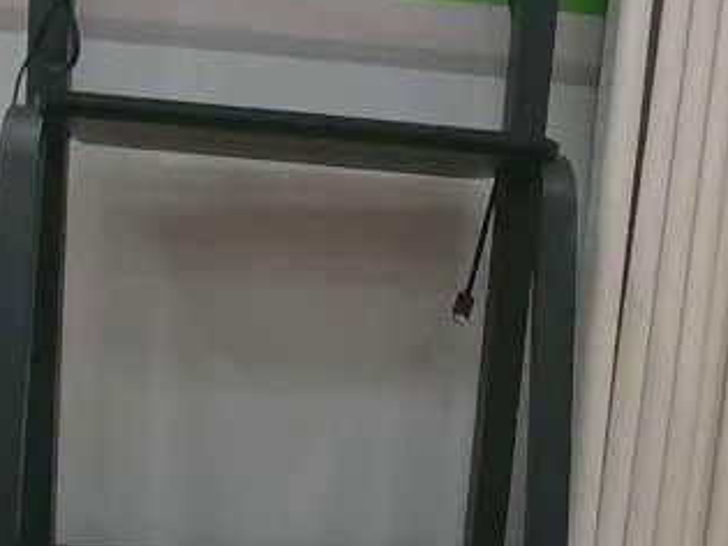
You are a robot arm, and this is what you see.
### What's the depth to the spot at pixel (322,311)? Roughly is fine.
About 1132 mm

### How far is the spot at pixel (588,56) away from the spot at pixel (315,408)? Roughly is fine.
About 554 mm

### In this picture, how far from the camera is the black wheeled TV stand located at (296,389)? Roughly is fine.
About 1132 mm

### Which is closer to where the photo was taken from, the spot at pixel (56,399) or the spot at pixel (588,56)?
The spot at pixel (56,399)

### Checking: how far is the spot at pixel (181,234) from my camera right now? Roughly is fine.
About 1108 mm

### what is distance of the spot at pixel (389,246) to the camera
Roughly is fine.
About 1137 mm

